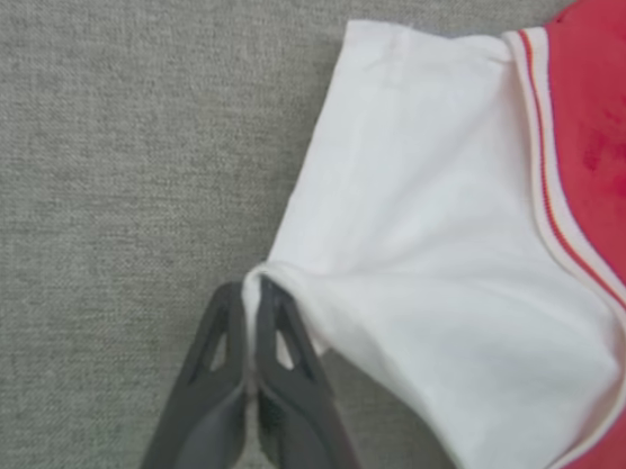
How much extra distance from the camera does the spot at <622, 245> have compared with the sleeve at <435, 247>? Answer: 29 mm
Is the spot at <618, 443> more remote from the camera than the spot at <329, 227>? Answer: yes
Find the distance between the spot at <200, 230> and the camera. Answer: 139 mm
